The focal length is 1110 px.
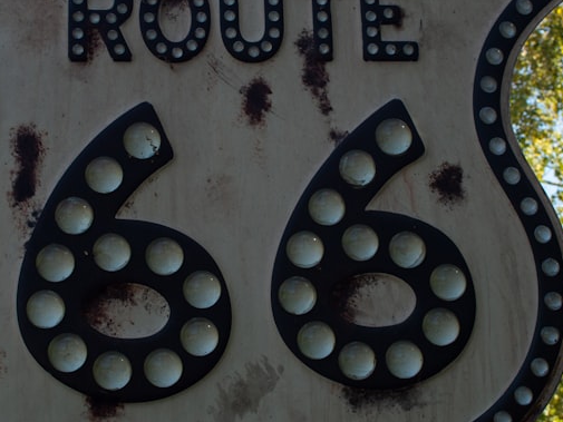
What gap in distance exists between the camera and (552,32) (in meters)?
8.62

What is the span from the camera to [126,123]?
177 centimetres

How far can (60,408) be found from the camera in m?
1.68

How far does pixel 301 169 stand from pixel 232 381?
0.36 meters

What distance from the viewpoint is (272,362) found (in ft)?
5.68

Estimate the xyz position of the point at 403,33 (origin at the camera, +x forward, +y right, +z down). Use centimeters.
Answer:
(188, 21, -30)

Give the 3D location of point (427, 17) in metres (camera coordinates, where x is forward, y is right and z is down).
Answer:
(1.90, 0.25, -0.33)

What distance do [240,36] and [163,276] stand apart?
1.40 ft

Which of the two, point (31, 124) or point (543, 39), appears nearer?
point (31, 124)

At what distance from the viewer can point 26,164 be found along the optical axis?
1734mm

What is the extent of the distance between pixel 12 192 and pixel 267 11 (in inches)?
20.5

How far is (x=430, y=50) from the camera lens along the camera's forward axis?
188cm

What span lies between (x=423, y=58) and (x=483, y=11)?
0.47 ft

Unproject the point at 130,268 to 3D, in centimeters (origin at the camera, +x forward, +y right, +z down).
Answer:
(171, -23, 9)

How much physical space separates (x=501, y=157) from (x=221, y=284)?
1.67ft

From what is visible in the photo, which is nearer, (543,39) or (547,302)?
(547,302)

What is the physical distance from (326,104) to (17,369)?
65 centimetres

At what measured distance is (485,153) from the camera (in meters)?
1.83

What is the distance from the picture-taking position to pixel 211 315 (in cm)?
172

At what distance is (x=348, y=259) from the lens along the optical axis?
5.77 feet
